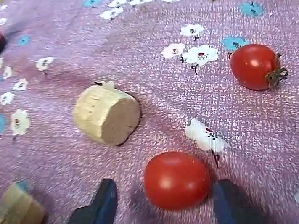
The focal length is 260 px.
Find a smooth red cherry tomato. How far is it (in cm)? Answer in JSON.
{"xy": [176, 180], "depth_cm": 11.7}
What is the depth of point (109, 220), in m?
0.101
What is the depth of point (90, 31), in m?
0.251
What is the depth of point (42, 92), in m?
0.206
